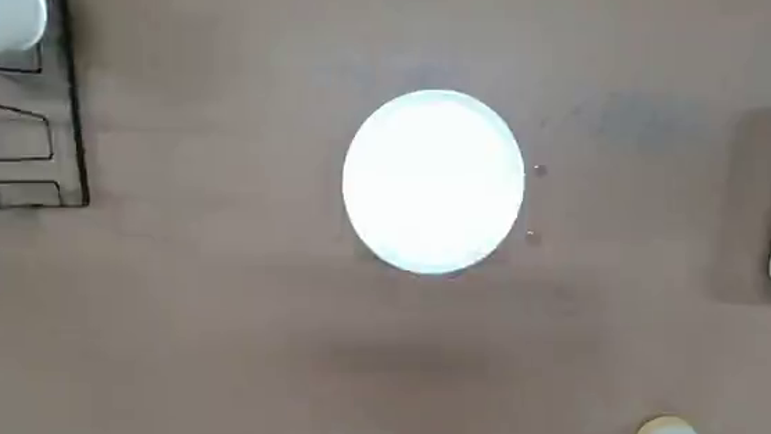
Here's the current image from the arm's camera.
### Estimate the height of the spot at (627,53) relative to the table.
It's 0.0 cm up.

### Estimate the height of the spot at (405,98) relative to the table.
Its height is 2.1 cm.

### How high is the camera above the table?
The camera is at 58.1 cm.

